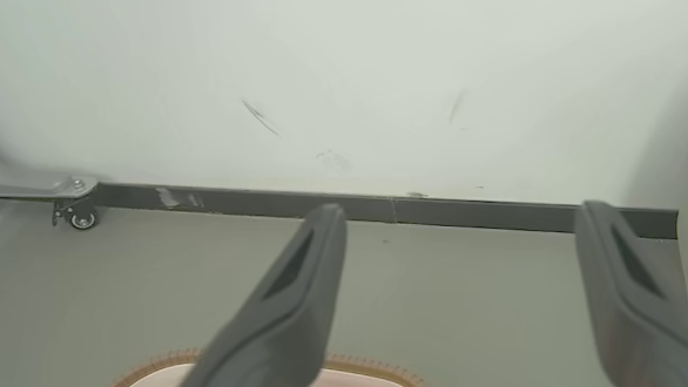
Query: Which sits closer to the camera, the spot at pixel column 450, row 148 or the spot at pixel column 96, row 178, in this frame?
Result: spot at pixel column 450, row 148
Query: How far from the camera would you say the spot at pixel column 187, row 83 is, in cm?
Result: 76.8
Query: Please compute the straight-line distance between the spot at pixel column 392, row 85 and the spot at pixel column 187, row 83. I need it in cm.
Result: 27.2
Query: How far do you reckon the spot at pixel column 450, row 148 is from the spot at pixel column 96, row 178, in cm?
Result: 55.4
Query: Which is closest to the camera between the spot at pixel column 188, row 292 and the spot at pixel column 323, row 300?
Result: spot at pixel column 323, row 300
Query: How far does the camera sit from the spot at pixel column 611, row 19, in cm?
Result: 51.9
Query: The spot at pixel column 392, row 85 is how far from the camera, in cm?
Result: 66.1
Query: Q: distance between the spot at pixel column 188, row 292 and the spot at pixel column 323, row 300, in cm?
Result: 74.0
